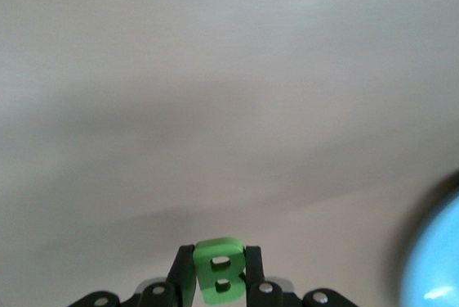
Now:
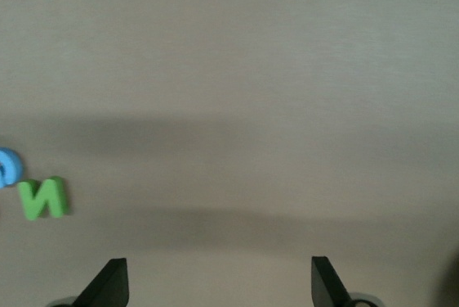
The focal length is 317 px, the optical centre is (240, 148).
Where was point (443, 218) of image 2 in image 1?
[360, 217]
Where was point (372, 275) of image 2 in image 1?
[311, 286]
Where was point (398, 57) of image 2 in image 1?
[263, 83]
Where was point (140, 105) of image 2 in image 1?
[18, 213]
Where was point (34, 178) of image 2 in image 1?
out of view
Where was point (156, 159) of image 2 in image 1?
[59, 256]
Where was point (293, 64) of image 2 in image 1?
[157, 124]
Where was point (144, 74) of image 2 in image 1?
[8, 182]
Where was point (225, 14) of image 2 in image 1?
[64, 97]
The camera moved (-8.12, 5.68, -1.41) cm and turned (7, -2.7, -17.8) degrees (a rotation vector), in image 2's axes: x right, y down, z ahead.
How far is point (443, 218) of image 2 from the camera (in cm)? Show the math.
In image 1: (360, 217)
Lens distortion: small
With the camera's turn undone = (360, 217) rotated by (-7, 2.7, 17.8) degrees = (348, 298)
Shift in x = 348 - 443 = -95 px
Pixels from centre = 348 - 240 = 108 px
Depth = (focal length × move right - pixels from centre × move ahead) / shift = (317 × (-8.12) - 108 × (-1.41)) / (-95) = (-2574.04 - (-152.28)) / (-95) = -2421.76 / (-95) = 25.5 cm
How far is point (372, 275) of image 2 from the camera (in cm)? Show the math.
In image 1: (311, 286)
Lens distortion: small
With the camera's turn undone = (311, 286) rotated by (-7, 2.7, 17.8) degrees = (276, 355)
Shift in x = 276 - 372 = -96 px
Pixels from centre = 276 - 240 = 36 px
Depth = (focal length × move right - pixels from centre × move ahead) / shift = (317 × (-8.12) - 36 × (-1.41)) / (-96) = (-2574.04 - (-50.76)) / (-96) = -2523.28 / (-96) = 26.3 cm
